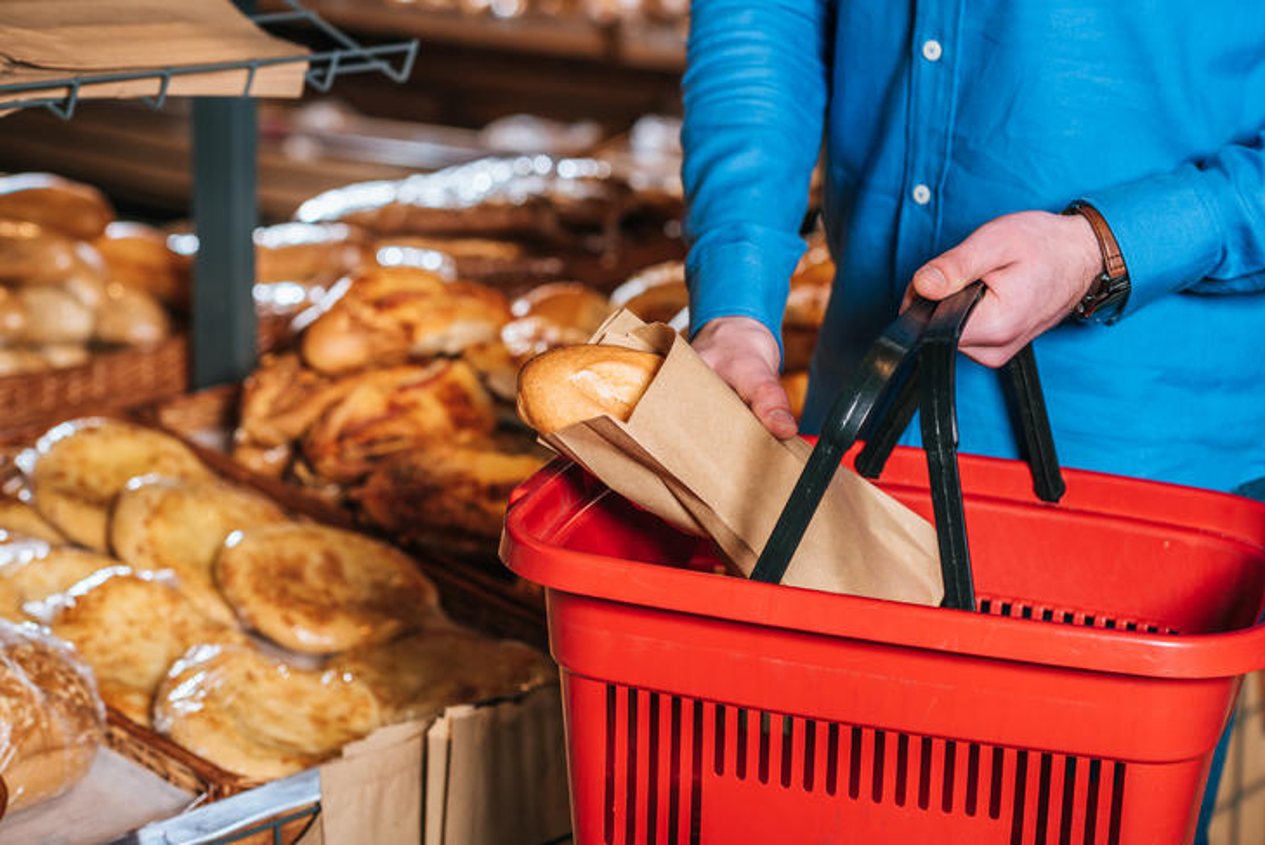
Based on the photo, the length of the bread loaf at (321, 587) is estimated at 0.21 metres.
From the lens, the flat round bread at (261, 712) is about 1.65 metres away.
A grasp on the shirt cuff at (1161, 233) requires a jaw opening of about 0.07 metres.
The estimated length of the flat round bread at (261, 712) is 0.19 metres.
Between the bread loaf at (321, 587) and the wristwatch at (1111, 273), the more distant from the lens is the bread loaf.
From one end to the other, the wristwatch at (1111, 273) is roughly 0.08 metres.
